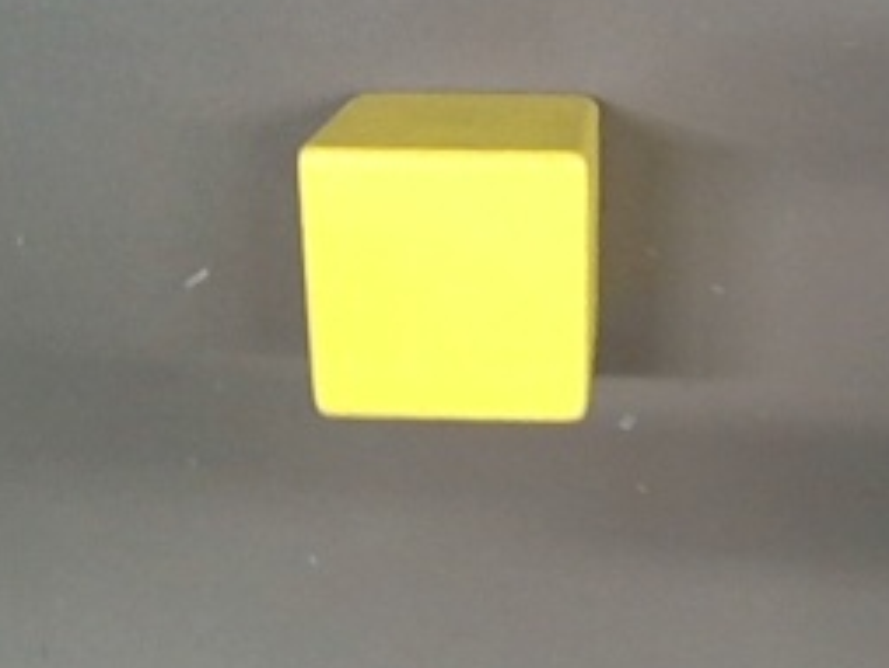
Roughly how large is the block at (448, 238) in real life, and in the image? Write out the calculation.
Physical span ≈ 6.1 cm
Endpoints: (448, 96), (448, 417)
Apparent span = 417 − 96 = 321 px
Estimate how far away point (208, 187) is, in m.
0.282
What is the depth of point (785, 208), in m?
0.274
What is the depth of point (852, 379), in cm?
28.5
